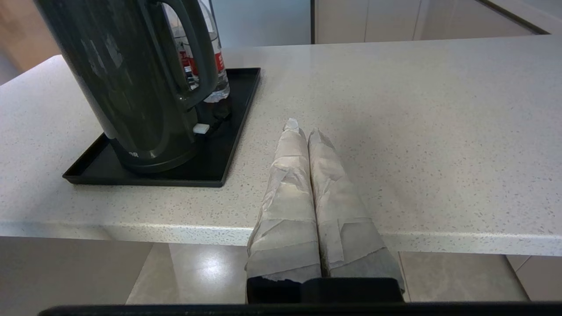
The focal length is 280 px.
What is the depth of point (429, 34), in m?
1.739
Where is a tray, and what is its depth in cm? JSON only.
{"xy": [96, 169], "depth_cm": 42.8}
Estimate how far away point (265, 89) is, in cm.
58.5
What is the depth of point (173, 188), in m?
0.391
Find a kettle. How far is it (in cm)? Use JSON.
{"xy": [112, 35], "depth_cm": 28.6}
